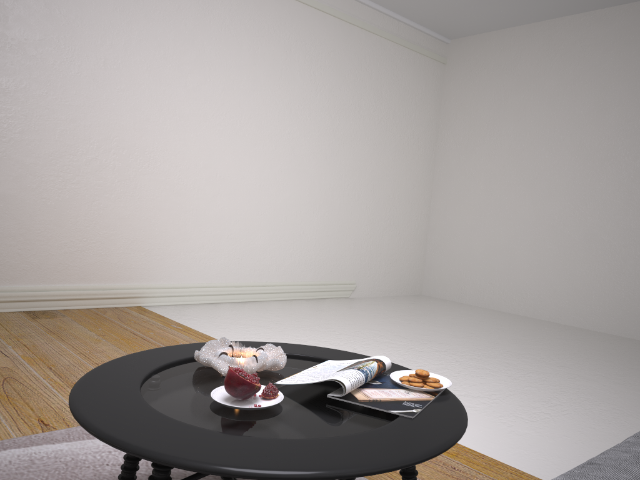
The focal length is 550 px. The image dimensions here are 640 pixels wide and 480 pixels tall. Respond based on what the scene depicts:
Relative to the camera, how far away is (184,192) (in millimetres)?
4709

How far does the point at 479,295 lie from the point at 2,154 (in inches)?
193

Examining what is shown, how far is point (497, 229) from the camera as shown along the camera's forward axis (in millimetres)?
6325

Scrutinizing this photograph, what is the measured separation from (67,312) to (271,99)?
8.45 ft

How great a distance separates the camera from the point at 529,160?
6066 millimetres

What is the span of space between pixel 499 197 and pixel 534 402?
146 inches

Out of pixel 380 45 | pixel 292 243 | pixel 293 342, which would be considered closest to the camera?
pixel 293 342

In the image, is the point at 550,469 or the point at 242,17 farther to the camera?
the point at 242,17

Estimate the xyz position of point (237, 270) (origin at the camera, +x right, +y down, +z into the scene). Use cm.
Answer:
(-97, 28, 514)

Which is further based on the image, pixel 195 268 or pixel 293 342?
pixel 195 268

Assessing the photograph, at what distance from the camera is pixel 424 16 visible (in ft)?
20.4

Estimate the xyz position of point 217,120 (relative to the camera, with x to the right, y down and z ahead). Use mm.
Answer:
(-1092, -1056, 4862)

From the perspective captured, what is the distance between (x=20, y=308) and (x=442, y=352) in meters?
3.01

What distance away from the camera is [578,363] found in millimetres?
3985

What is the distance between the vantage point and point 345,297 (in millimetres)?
6116

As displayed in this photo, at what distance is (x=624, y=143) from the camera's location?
5.36 meters

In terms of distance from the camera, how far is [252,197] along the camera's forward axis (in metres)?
5.19

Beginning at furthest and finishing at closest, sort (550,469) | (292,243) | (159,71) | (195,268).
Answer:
(292,243) → (195,268) → (159,71) → (550,469)

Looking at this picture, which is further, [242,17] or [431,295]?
[431,295]

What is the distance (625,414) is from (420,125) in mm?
4518

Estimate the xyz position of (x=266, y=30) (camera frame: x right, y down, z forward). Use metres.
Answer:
(-0.70, -1.94, 5.12)

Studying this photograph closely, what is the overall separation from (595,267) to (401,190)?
90.4 inches

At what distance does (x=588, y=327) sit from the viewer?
554 cm
